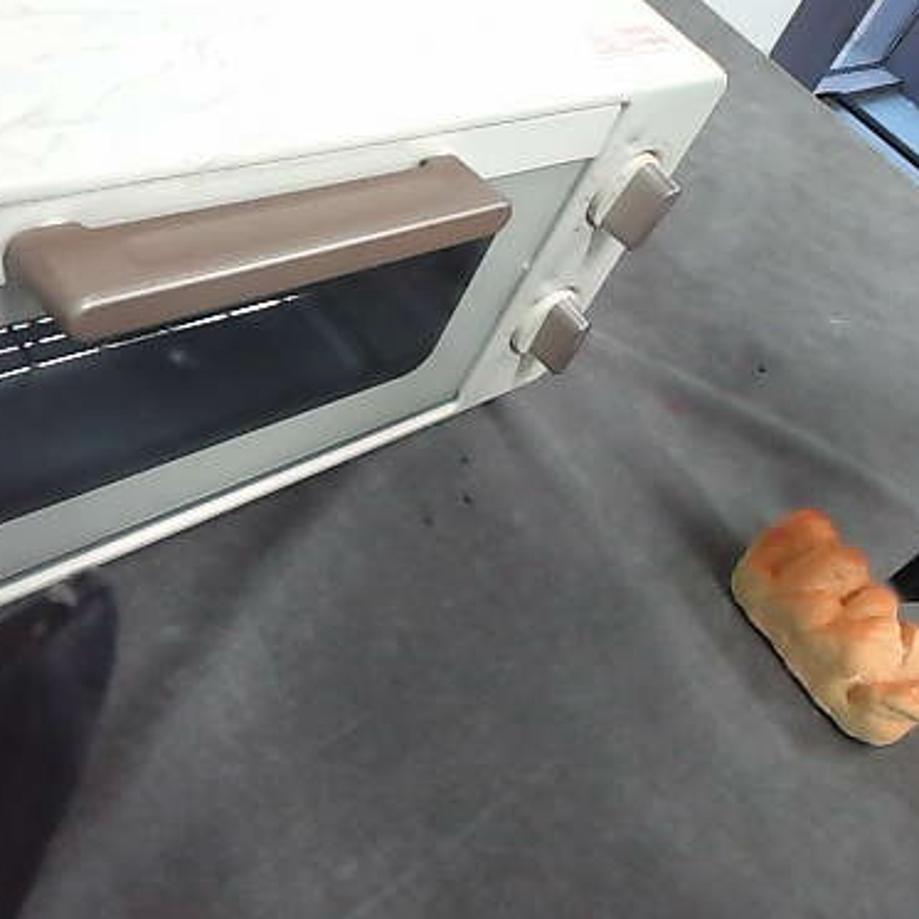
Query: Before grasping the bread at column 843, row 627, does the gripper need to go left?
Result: No.
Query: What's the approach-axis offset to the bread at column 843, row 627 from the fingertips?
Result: 11.8 inches.
